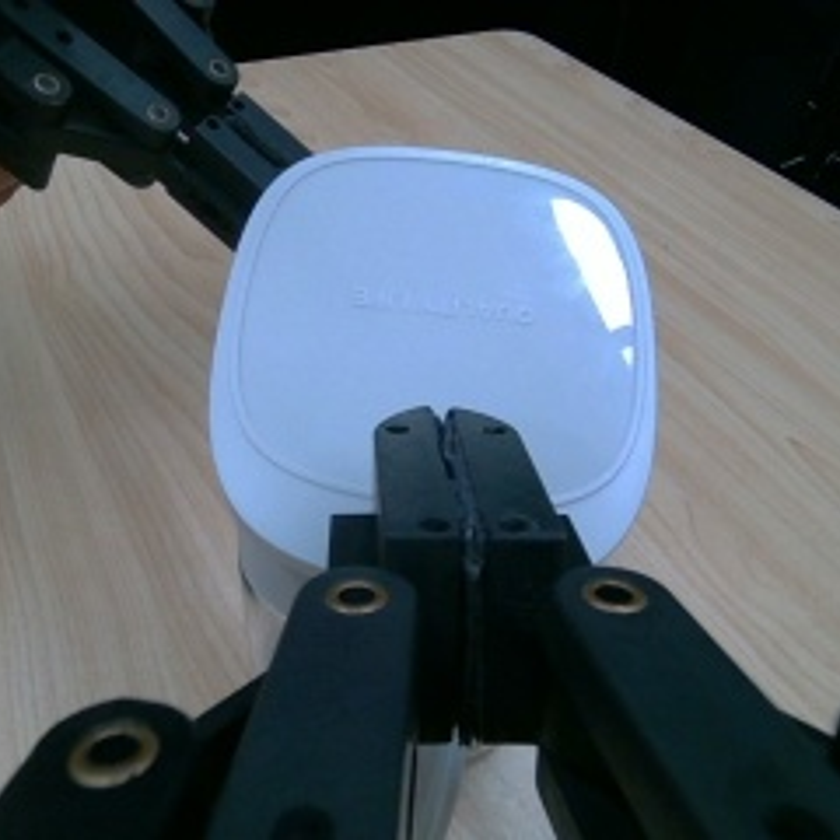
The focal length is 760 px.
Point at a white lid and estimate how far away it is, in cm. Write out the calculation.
Location: (435, 285)
Opposite edges: (212, 394), (647, 326)
Apparent span = √((647 − 212)² + (394 − 326)²) = 440 px
Actual span ≈ 7.1 cm
Depth = focal length × actual span / apparent span = 760 × 7.1 / 440 = 12.3 cm
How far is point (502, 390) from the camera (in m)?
0.122
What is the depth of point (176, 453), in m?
0.274
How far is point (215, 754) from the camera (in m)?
0.062
